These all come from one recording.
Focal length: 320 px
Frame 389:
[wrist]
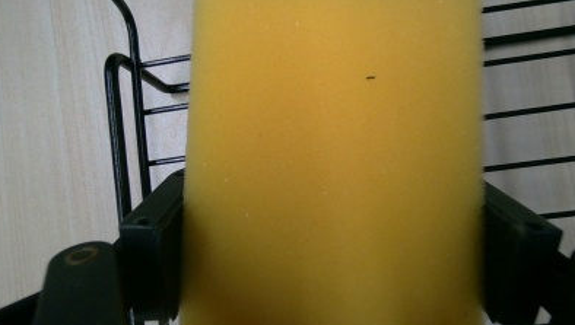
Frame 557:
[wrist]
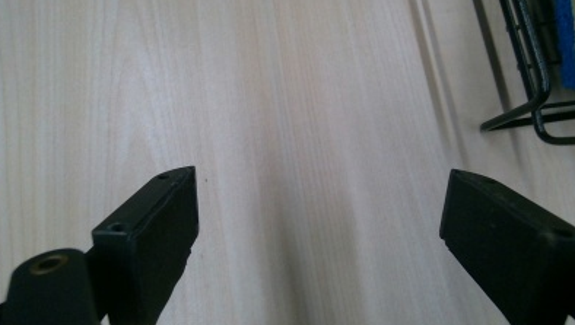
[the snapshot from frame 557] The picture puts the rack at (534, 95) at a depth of 5 inches.
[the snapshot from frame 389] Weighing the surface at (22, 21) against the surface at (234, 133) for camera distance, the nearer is the surface at (234, 133).
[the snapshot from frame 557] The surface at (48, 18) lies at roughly 7 inches from the camera.
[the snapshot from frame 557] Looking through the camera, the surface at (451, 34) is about 7 inches away.
